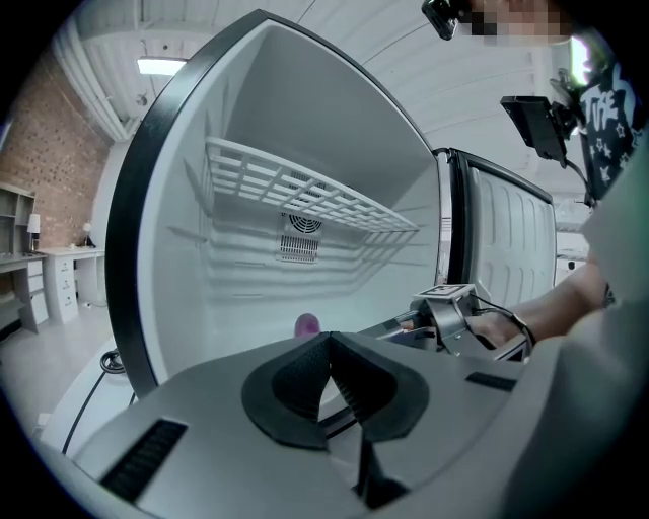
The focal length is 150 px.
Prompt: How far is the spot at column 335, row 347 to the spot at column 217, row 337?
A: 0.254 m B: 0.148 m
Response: A

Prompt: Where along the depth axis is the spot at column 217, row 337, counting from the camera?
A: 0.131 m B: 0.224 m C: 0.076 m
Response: B

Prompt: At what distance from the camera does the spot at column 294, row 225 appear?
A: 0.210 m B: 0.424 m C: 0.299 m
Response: C

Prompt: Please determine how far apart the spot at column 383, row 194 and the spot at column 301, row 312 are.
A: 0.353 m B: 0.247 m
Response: A

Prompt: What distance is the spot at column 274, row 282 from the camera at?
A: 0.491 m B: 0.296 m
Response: B

